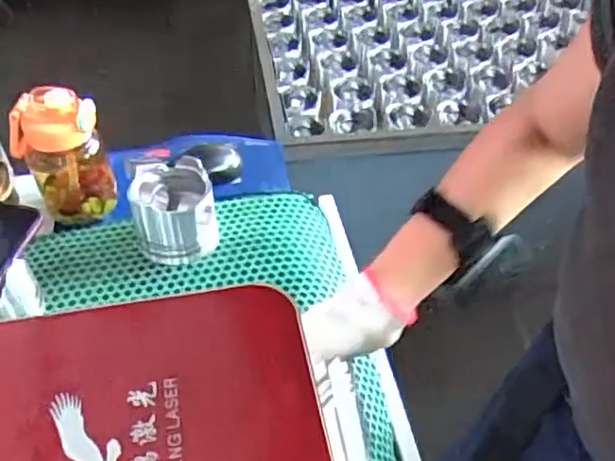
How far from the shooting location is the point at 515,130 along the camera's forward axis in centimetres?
46.6

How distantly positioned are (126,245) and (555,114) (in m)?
0.504

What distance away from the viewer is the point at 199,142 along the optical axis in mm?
898

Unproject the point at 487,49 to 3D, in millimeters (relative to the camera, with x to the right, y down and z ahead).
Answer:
(421, -423, 1483)

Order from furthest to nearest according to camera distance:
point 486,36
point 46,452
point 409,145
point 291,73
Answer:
point 486,36, point 291,73, point 409,145, point 46,452

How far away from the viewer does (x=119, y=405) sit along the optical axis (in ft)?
0.601

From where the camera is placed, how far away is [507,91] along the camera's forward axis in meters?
1.350

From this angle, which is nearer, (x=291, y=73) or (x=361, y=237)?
(x=361, y=237)

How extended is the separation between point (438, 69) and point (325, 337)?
1080 mm

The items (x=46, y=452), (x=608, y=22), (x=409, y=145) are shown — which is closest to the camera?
(x=46, y=452)

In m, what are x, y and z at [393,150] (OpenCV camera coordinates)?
(0.147, -0.136, 1.085)

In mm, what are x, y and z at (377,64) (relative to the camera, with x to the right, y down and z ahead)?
(155, -367, 1405)

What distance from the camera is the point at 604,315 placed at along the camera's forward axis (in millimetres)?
311

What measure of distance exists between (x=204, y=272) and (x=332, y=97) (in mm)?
692

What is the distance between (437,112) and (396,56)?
0.731 feet

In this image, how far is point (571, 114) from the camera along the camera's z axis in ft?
1.482

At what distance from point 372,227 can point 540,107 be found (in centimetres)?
70.6

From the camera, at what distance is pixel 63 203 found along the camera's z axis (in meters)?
0.782

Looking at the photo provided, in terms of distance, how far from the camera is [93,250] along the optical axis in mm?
748

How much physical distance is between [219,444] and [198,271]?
0.557 m

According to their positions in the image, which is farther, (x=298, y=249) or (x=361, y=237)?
(x=361, y=237)

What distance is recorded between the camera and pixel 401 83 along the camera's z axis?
137.3 cm

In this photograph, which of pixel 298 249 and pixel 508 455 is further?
pixel 298 249
